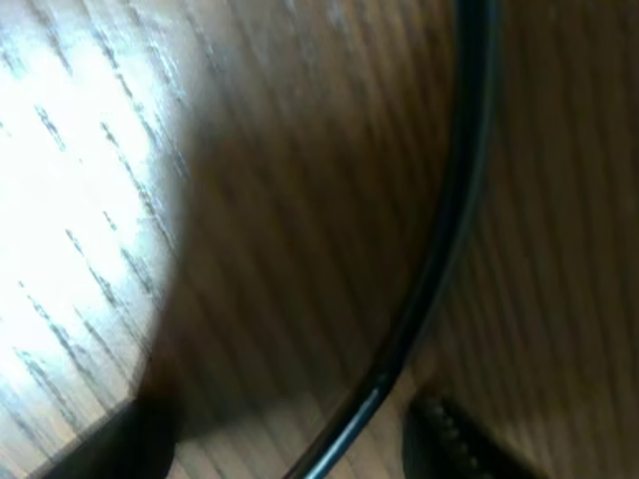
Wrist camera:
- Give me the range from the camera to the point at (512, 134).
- 7.6 centimeters
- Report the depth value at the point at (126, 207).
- 7.6 centimeters
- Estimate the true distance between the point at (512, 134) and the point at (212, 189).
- 4.3 centimeters
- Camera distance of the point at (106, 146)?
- 7.2 centimeters
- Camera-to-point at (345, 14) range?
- 6.8 centimeters
